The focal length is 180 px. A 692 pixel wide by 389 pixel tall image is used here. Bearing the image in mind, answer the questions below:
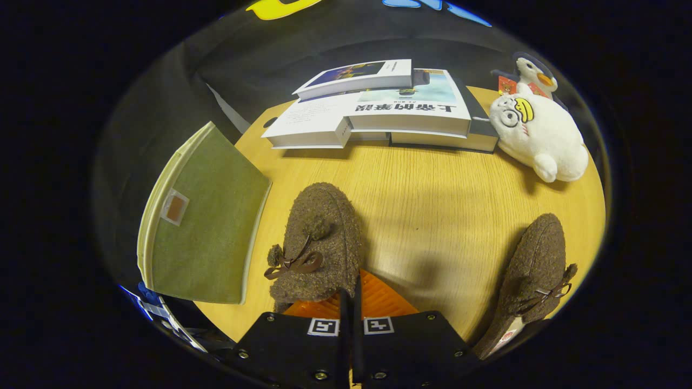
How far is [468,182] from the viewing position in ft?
0.631

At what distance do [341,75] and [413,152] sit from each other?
232 millimetres

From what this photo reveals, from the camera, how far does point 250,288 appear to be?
0.696ft

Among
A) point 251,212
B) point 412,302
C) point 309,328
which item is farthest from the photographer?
point 251,212

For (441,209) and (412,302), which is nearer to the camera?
(412,302)

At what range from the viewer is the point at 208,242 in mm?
169

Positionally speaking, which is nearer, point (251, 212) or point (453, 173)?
point (453, 173)

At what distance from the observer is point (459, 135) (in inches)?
6.99

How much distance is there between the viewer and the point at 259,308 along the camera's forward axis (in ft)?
0.627

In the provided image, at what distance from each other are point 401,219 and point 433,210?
0.128 feet

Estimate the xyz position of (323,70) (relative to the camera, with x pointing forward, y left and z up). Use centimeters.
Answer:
(43.2, 9.7, 50.5)

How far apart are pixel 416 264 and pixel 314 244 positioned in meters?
0.111

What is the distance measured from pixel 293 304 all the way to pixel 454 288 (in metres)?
0.156

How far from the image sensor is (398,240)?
19.0cm

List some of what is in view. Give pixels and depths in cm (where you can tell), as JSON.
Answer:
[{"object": "green storage box", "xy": [205, 237], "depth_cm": 16.5}, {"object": "wooden table", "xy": [432, 194], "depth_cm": 20.2}, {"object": "white plush toy", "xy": [540, 138]}]

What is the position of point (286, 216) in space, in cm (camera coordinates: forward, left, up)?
(25.6, 9.9, -2.7)

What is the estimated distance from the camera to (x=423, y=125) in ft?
0.619

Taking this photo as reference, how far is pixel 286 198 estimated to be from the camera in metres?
0.277
